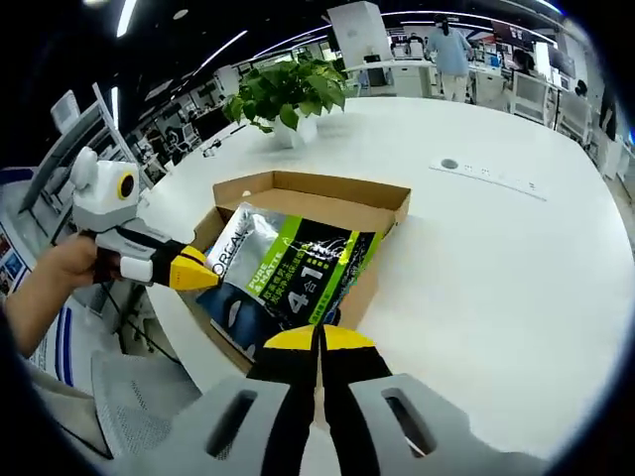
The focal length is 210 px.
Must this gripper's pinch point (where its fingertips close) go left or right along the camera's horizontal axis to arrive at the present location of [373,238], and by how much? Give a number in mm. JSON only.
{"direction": "right", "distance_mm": 30}

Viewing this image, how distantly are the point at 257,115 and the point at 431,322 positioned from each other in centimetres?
62.3

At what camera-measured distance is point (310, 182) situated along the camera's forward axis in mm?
391

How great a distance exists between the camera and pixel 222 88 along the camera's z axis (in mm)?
4709

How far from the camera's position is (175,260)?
0.152 meters

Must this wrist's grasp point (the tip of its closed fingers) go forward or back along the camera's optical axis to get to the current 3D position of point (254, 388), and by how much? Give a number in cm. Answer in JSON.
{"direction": "back", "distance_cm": 7.5}

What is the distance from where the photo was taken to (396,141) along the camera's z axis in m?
0.488

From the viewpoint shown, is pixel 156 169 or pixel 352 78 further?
pixel 156 169

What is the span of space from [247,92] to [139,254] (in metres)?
0.545

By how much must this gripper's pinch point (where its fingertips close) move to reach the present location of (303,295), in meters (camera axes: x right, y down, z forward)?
(-0.022, -0.012, 0.016)

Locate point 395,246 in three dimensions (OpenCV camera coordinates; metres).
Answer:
(0.112, 0.017, 0.290)

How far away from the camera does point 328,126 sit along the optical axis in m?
0.685

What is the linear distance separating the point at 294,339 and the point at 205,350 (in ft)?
0.897

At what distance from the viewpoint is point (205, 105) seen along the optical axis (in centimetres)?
474.3

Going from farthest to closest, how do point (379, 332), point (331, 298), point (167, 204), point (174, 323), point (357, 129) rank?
point (167, 204) → point (357, 129) → point (174, 323) → point (379, 332) → point (331, 298)

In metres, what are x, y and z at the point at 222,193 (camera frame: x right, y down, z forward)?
(-0.178, -0.075, 0.355)

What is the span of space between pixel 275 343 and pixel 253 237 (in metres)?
0.119

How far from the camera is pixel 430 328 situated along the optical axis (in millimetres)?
201

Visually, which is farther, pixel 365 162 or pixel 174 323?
pixel 365 162

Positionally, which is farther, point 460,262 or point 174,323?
point 174,323

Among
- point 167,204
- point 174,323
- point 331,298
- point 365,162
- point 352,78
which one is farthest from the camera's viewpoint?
point 352,78

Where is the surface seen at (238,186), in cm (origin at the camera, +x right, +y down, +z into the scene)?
(-15.6, -9.3, 38.0)

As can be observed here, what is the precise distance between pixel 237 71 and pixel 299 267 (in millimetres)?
7096

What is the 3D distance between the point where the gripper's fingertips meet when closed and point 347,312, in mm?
63

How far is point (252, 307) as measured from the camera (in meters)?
0.151

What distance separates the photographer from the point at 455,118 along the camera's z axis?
1.677ft

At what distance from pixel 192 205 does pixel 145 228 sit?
50.7 centimetres
